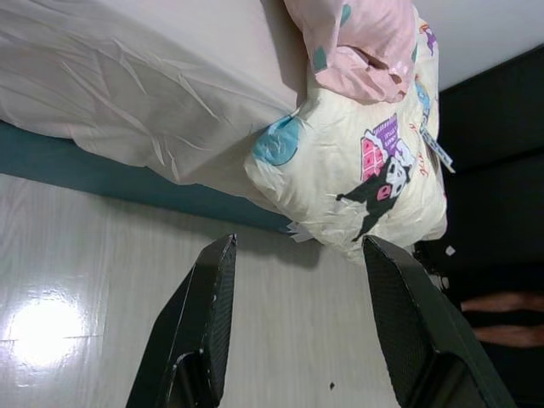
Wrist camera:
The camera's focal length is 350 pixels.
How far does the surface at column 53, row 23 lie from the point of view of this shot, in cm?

33.6 cm

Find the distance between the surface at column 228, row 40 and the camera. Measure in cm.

44.9 cm

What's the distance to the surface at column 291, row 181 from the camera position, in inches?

21.1 in

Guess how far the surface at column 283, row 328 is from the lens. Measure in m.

1.010 m

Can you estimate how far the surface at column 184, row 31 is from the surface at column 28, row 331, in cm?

58.4 cm

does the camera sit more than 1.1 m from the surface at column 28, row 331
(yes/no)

No

